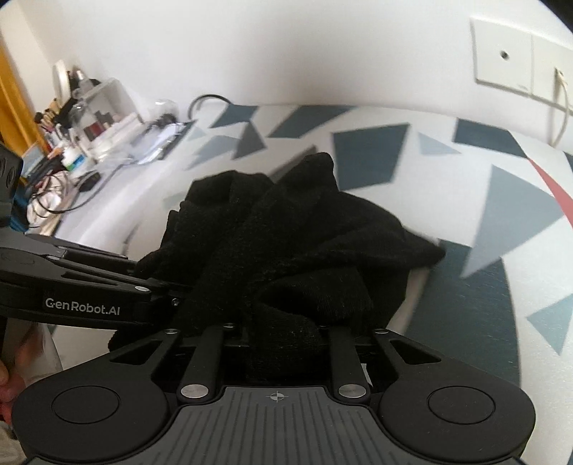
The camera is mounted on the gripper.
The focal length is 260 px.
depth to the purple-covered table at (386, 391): not found
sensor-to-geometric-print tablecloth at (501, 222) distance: 7.0 inches
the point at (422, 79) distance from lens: 11.0 inches
